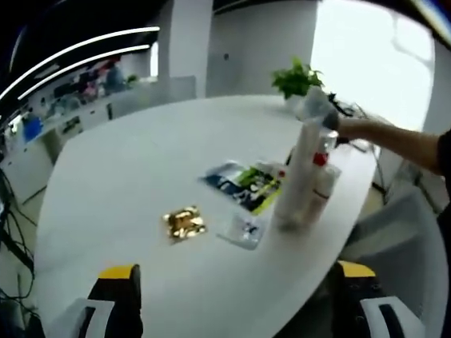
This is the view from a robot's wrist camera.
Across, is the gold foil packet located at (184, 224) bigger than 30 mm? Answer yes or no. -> yes
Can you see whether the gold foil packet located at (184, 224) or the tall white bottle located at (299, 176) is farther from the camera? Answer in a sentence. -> Ranking the gold foil packet located at (184, 224) and the tall white bottle located at (299, 176) by depth, the farther comes out as the gold foil packet.
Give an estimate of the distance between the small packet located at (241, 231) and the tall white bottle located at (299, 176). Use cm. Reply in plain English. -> Straight-line distance, the small packet located at (241, 231) to the tall white bottle located at (299, 176): 12.7 cm.
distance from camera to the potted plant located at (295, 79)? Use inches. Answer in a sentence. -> From where the picture was taken, the potted plant located at (295, 79) is about 31.3 in away.
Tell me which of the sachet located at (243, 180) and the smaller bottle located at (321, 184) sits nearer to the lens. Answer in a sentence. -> Between the smaller bottle located at (321, 184) and the sachet located at (243, 180), the nearer to the camera turns out to be the smaller bottle.
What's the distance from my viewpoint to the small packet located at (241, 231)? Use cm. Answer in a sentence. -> The range from the camera to the small packet located at (241, 231) is 27.0 cm.
